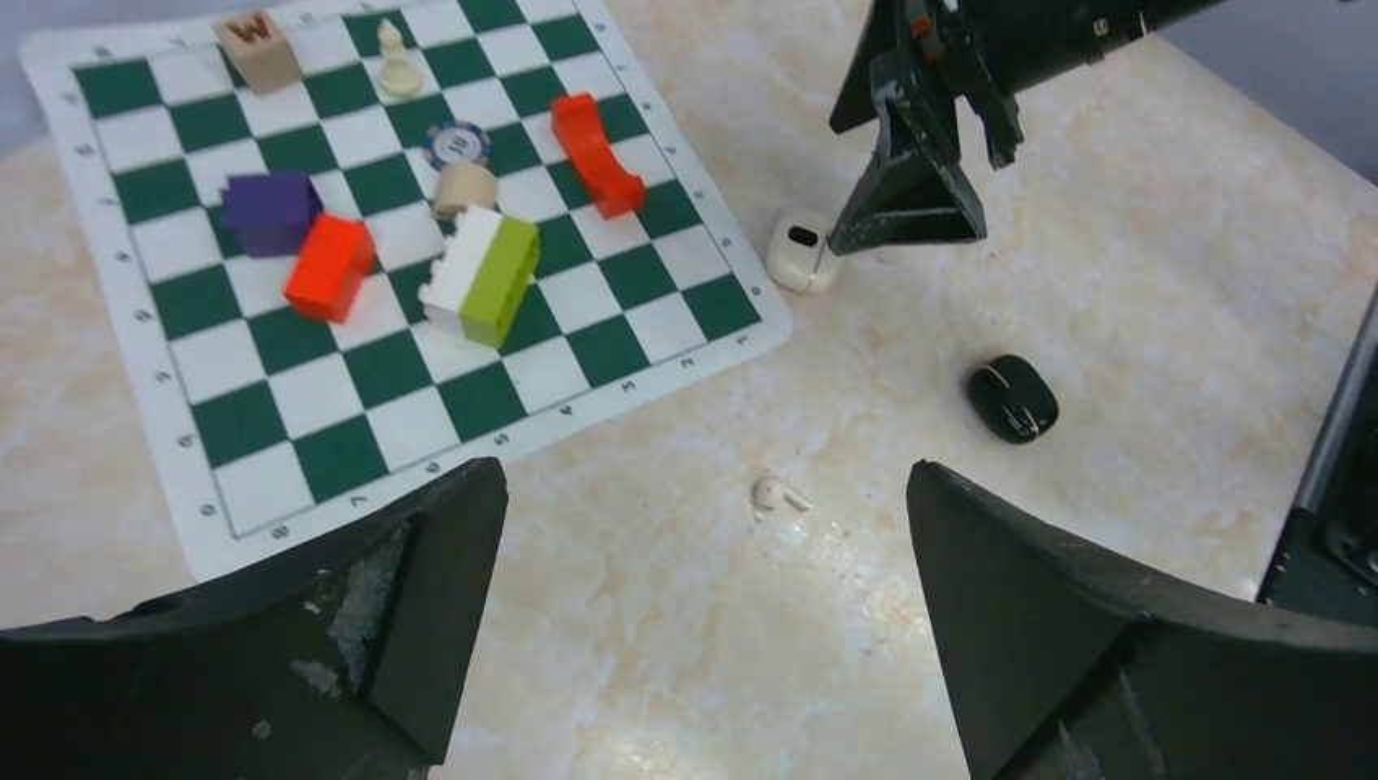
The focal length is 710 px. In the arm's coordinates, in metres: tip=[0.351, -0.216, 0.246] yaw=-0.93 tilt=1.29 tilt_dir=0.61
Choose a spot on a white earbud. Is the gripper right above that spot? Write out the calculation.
White earbud: at (777, 493)
Going straight down, the gripper lands at: (638, 609)
Gap right in the picture ~ 0.072 m
Gap up in the picture ~ 0.061 m
Picture right, in the arm's axes = (cos(yaw), sin(yaw)) = (cos(-0.93), sin(-0.93)) = (0.598, -0.802)
Picture up, in the arm's axes = (-sin(yaw), cos(yaw)) = (0.802, 0.598)
Move = gap right * picture right + gap up * picture up = 0.072 * (0.598, -0.802) + 0.061 * (0.802, 0.598) = (0.092, -0.021) m
Goal = tip + move = (0.351, -0.216) + (0.092, -0.021) = (0.443, -0.237) m
Length of the move = sqrt(0.092**2 + (-0.021)**2) = 0.094 m
Lined up (within 0.02 m)? 0.094 >= 0.02, so no
